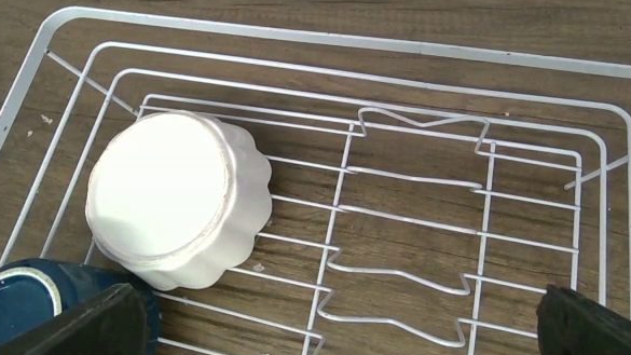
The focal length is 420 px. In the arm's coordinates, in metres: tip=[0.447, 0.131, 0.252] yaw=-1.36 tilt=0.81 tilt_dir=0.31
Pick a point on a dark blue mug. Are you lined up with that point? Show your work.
Dark blue mug: pixel (32, 289)
Where the gripper would land if it went straight down: (373, 320)
Offset right in the image: about -0.193 m
Offset up in the image: about 0.013 m
Image right, in the arm's axes = (cos(yaw), sin(yaw)) = (cos(-1.36), sin(-1.36)) = (0.209, -0.978)
Image up, in the arm's axes = (-sin(yaw), cos(yaw)) = (0.978, 0.209)
Move = offset right * image right + offset up * image up = -0.193 * (0.209, -0.978) + 0.013 * (0.978, 0.209) = (-0.028, 0.191) m
New position = tip + move = (0.447, 0.131) + (-0.028, 0.191) = (0.419, 0.322) m
Length of the move = sqrt((-0.028)^2 + 0.191^2) = 0.193 m
Lined up (within 0.02 m)? 0.193 >= 0.02, so no
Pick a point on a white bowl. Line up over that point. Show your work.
White bowl: pixel (179, 205)
Where the gripper would land if it went straight down: (373, 320)
Offset right in the image: about -0.130 m
Offset up in the image: about 0.072 m
Image right, in the arm's axes = (cos(yaw), sin(yaw)) = (cos(-1.36), sin(-1.36)) = (0.209, -0.978)
Image up, in the arm's axes = (-sin(yaw), cos(yaw)) = (0.978, 0.209)
Move = offset right * image right + offset up * image up = -0.130 * (0.209, -0.978) + 0.072 * (0.978, 0.209) = (0.043, 0.142) m
New position = tip + move = (0.447, 0.131) + (0.043, 0.142) = (0.490, 0.273) m
Length of the move = sqrt(0.043^2 + 0.142^2) = 0.148 m
Lined up already (within 0.02 m)? 0.148 >= 0.02, so no
